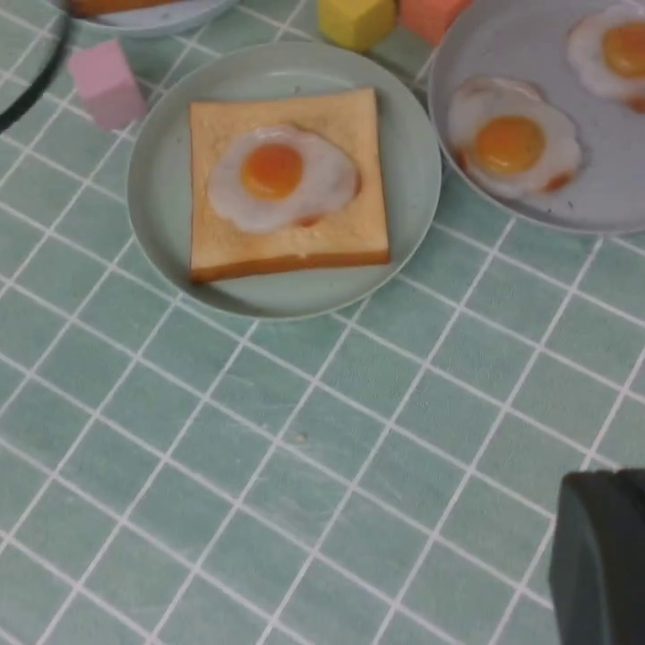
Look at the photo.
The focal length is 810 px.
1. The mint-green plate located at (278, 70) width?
About 20 cm.
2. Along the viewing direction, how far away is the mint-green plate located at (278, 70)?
It's roughly 55 cm from the lens.
